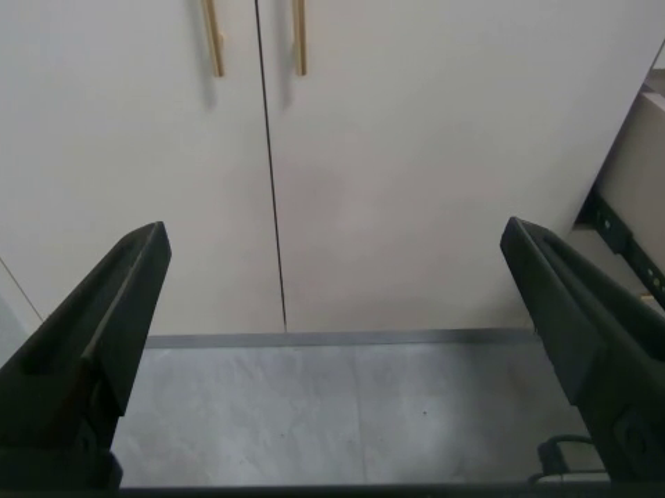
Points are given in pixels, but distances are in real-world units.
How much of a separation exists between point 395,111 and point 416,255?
8.87 inches

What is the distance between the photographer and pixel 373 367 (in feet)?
2.739

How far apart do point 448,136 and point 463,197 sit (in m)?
0.093

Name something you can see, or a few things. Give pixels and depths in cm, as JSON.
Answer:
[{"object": "cream cabinet doors", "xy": [417, 165], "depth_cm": 54.9}]

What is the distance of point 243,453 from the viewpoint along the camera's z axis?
0.713 metres

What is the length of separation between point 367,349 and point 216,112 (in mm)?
542

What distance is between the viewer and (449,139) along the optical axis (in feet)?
1.735

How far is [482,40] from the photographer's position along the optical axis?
0.456 meters

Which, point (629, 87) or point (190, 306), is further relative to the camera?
point (190, 306)

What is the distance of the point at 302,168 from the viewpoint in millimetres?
541

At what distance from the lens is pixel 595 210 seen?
2.006 feet

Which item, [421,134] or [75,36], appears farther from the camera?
[421,134]

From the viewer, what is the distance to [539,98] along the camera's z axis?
0.503 metres

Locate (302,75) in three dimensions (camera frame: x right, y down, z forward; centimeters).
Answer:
(-3.1, -17.2, 44.8)

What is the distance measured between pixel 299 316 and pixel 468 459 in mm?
349

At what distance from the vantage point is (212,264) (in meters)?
0.642

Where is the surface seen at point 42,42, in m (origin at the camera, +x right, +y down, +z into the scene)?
(-0.285, -0.203, 0.425)

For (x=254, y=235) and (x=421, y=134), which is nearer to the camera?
(x=421, y=134)
